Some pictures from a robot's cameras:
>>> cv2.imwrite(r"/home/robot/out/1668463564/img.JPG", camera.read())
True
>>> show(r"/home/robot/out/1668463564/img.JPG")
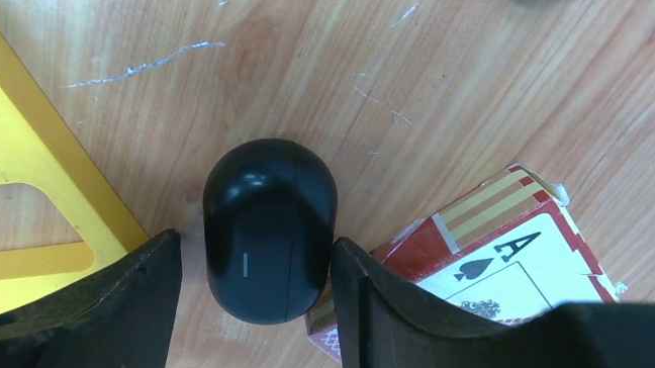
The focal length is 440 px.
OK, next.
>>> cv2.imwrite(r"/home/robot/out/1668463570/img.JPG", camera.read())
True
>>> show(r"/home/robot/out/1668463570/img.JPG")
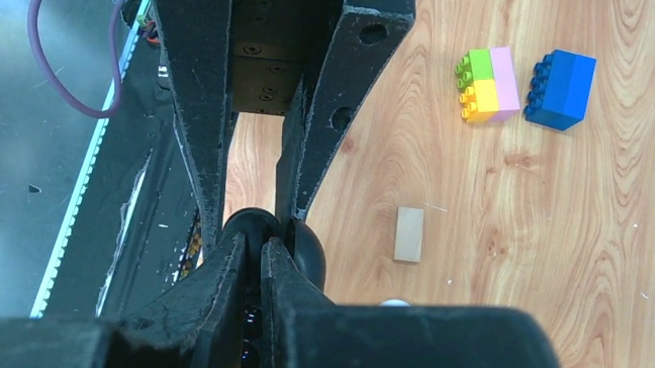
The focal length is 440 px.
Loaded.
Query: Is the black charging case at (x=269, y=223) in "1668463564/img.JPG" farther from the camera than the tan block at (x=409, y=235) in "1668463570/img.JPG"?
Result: No
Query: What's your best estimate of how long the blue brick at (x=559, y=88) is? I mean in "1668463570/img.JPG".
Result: 72 millimetres
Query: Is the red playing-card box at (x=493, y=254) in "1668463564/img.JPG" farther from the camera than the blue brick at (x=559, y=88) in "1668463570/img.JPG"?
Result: No
